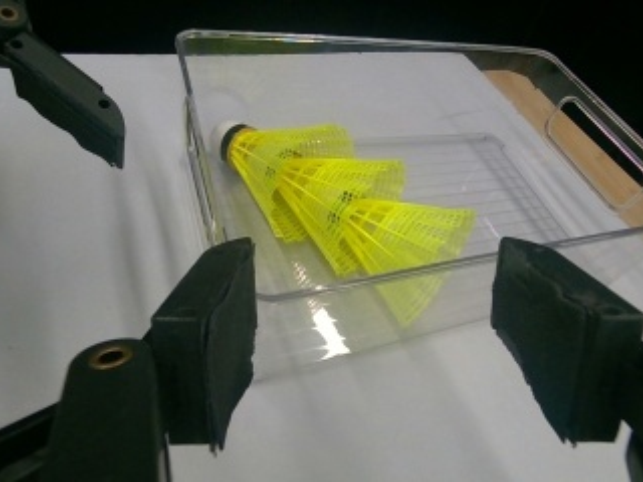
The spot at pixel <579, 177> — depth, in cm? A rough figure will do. I'd say 35 cm.
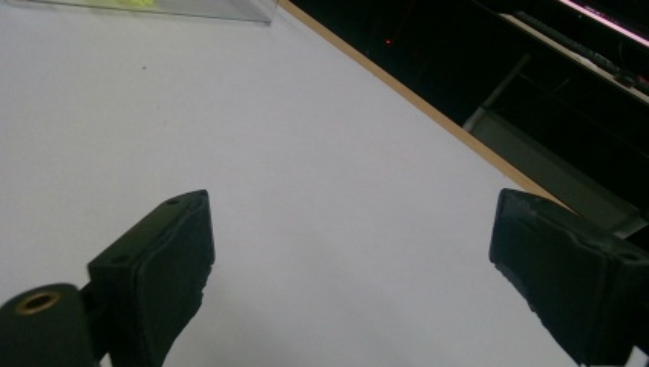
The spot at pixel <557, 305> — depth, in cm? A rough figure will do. I'd say 7 cm.
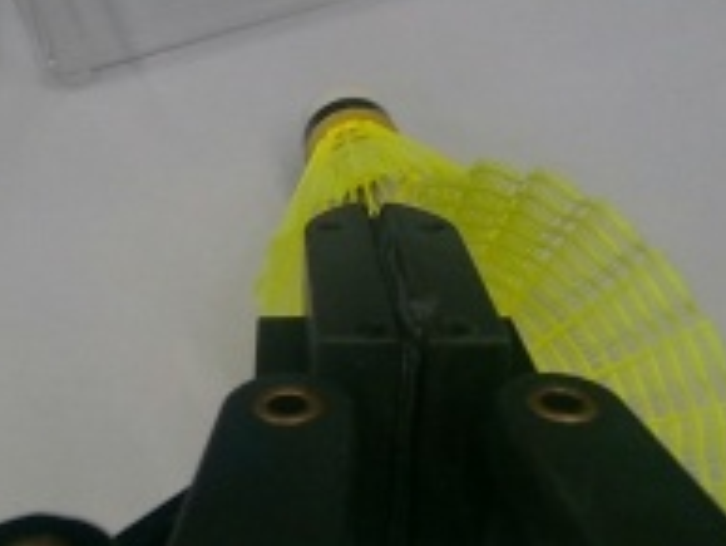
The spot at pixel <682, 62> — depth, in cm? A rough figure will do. I'd say 27 cm.
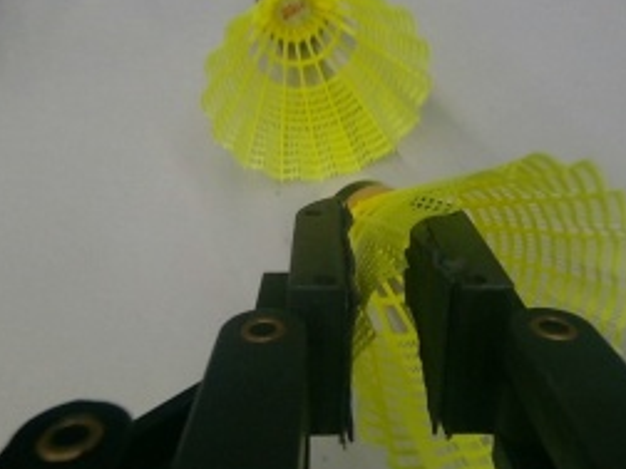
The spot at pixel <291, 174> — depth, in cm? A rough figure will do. I'd say 17 cm.
